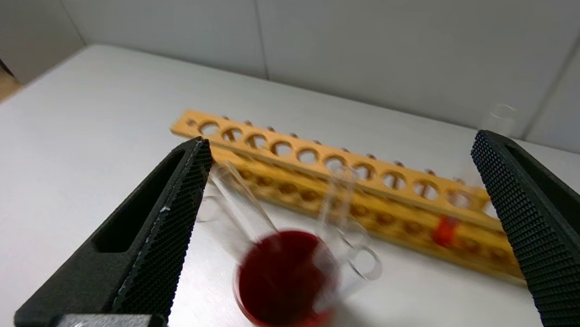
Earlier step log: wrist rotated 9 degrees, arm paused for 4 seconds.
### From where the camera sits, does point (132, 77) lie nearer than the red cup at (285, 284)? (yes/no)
no

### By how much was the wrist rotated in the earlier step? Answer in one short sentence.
The wrist was rotated 9 degrees.

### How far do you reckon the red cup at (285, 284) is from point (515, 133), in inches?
15 in

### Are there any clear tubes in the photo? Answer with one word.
Yes

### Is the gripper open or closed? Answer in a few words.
The gripper is open.

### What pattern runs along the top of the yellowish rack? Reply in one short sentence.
A row of round holes runs along its top.

